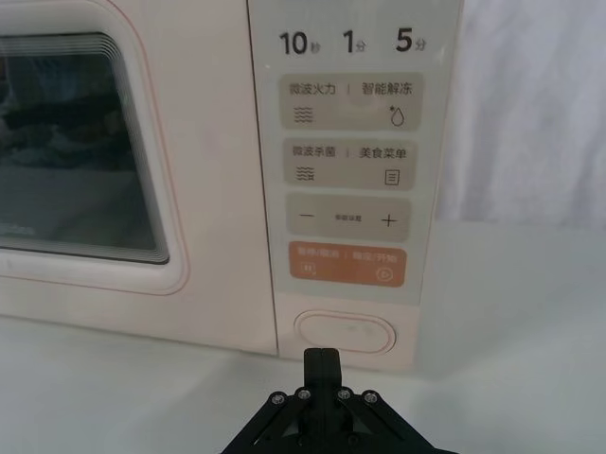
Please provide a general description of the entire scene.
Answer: A pale pink microwave with a dark window and a panel of Chinese-labelled controls stands on a white surface. Pale, softly folded fabric is visible behind it on the right. A black gripper extends into view from the bottom edge.
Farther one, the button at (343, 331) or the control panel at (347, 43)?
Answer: The button.
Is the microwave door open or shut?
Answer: The microwave door is shut.
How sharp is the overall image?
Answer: The image is somewhat soft, with the smallest printed text difficult to read.
